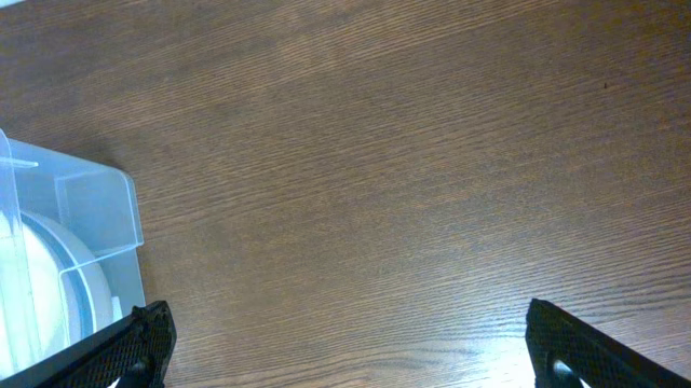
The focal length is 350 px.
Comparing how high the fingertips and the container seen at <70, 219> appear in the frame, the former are lower.
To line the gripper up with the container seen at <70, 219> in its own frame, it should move 26 cm to the left and 9 cm down.
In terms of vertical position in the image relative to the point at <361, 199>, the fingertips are further down.
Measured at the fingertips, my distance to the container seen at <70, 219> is 34 cm.
